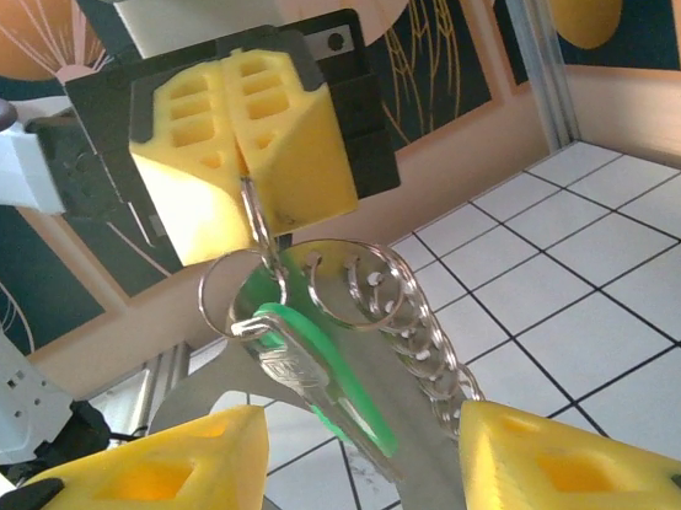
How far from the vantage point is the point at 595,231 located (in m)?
0.558

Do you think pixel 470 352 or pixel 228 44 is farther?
pixel 470 352

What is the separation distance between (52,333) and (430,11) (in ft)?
2.490

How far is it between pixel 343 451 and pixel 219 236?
0.408 metres

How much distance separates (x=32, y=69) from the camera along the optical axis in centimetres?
62.7

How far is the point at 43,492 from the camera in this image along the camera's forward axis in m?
0.063

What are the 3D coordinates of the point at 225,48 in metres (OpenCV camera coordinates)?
(-0.035, -0.063, 0.148)

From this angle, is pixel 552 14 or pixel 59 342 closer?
pixel 552 14

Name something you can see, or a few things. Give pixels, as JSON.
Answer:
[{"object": "key", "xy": [331, 382]}, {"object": "keyring", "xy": [223, 301]}]

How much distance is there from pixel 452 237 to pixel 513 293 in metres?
0.171

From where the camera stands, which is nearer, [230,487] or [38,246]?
[230,487]

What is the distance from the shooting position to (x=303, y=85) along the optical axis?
0.123 meters

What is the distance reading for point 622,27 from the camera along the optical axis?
23.01 inches

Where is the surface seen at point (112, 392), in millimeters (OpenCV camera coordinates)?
(-364, 220, 782)

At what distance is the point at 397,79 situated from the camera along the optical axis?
0.727 metres

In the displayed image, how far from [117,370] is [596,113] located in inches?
34.03

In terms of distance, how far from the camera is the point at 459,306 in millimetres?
564

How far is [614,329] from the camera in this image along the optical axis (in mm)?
438
